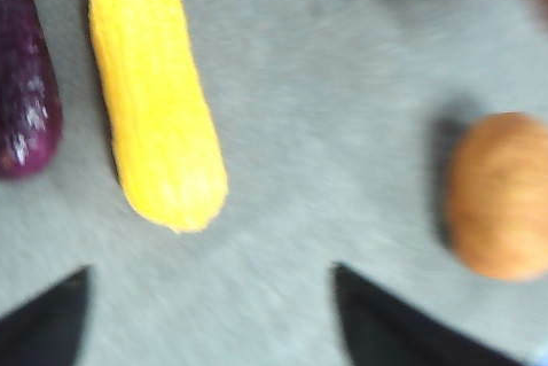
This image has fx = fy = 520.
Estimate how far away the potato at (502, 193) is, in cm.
28.8
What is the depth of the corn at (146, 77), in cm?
23.0
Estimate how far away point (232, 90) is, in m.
0.272
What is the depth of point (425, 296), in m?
0.305
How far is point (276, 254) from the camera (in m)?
0.273
